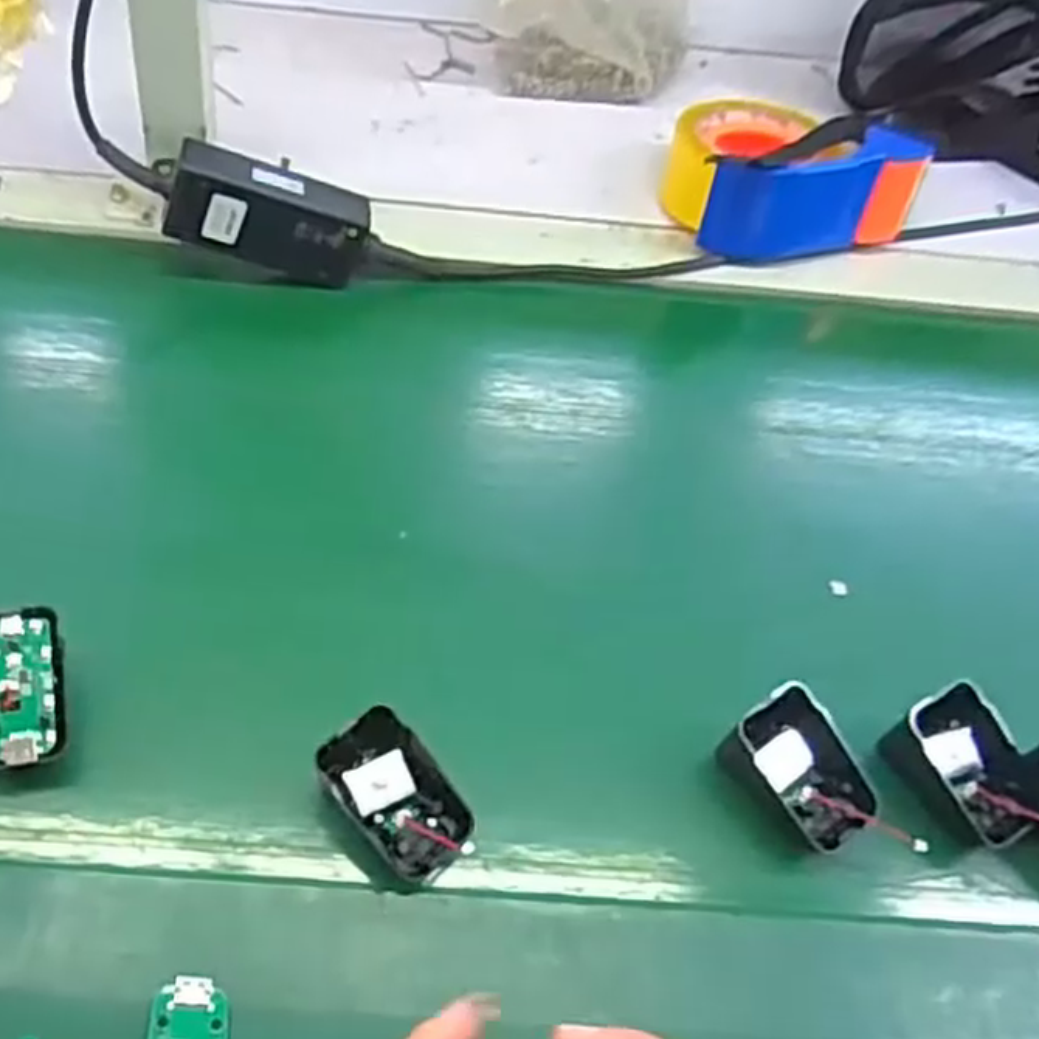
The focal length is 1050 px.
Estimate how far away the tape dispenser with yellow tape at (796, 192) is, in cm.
69.3
